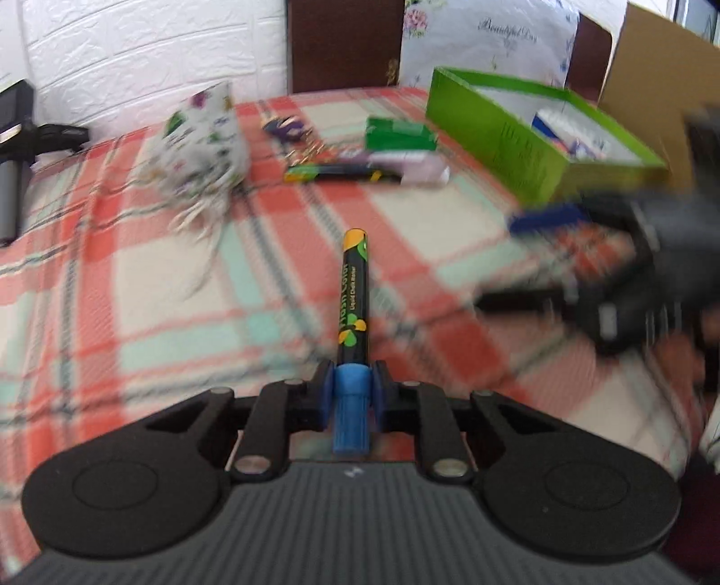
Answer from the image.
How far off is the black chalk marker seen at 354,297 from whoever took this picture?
Maybe 18 cm.
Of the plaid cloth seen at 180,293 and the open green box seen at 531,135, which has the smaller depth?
the plaid cloth
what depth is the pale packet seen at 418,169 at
Estimated at 25 cm.
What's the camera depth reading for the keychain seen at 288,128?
About 30 cm.
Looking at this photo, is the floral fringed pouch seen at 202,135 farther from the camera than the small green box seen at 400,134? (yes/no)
no
